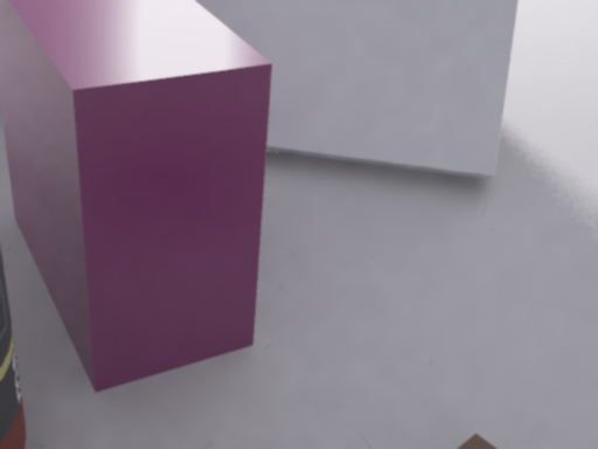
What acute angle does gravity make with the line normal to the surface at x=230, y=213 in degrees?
90
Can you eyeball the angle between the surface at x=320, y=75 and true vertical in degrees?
33
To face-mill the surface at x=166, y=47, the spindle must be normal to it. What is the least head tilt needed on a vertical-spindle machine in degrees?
0
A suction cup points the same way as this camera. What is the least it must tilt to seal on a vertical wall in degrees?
33
